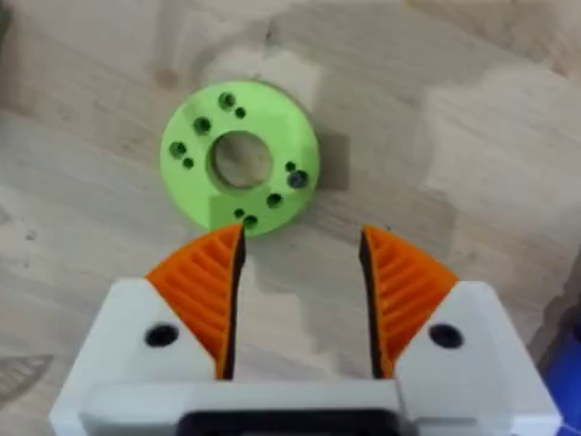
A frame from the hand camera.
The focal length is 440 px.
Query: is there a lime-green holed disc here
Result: yep
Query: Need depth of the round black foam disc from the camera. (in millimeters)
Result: I can't spot any round black foam disc.
